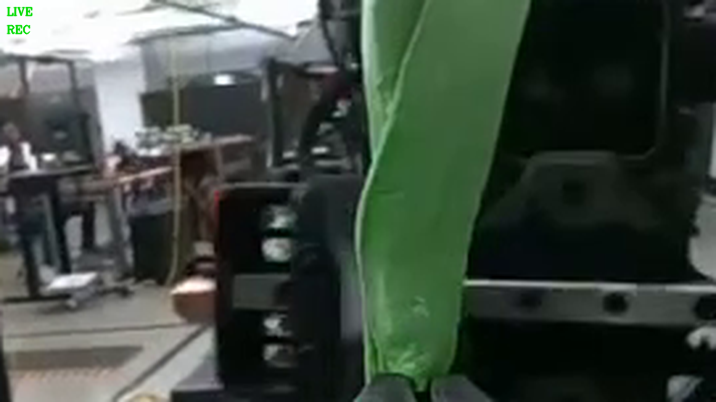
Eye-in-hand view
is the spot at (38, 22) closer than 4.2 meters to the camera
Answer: nope
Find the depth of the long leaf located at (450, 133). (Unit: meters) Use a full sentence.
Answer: Seen from the camera, the long leaf located at (450, 133) lies at a depth of 0.11 meters.
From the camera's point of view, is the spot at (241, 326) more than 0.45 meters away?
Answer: nope
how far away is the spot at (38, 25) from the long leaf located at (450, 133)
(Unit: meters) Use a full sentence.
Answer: The estimated distance from the spot at (38, 25) to the long leaf located at (450, 133) is 5.71 meters.
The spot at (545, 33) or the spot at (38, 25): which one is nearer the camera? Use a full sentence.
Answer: Comparing the spot at (545, 33) with the spot at (38, 25), the nearer to the camera is the spot at (545, 33).
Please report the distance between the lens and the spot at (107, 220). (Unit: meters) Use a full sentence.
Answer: Relative to the camera, the spot at (107, 220) sits at a depth of 5.64 meters.
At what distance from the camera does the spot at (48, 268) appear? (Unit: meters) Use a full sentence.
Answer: From where the picture was taken, the spot at (48, 268) is about 5.52 meters away.
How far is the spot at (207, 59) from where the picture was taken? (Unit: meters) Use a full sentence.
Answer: The estimated depth of the spot at (207, 59) from the camera is 5.56 meters.
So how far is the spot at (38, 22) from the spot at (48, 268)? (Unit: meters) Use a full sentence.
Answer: The actual distance between the spot at (38, 22) and the spot at (48, 268) is close to 1.55 meters.
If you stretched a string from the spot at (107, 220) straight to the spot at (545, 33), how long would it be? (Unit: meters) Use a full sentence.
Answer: Measured point to point, the spot at (107, 220) and the spot at (545, 33) are 5.69 meters apart.
